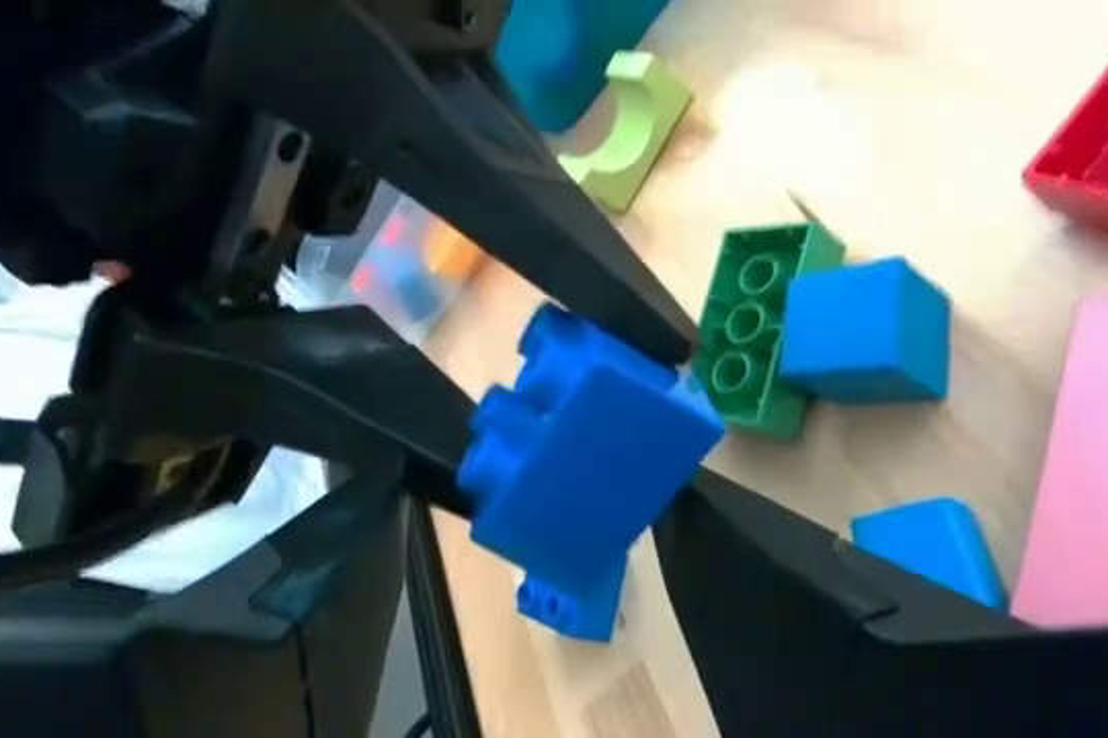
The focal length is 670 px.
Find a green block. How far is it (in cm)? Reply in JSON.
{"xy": [768, 255], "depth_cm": 20.5}
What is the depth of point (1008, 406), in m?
0.159
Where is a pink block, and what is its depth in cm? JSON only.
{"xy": [1078, 564], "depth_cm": 13.0}
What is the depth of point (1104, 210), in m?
0.144
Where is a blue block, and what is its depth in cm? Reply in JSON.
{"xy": [868, 314], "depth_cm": 16.5}
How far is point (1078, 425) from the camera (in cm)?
13.6
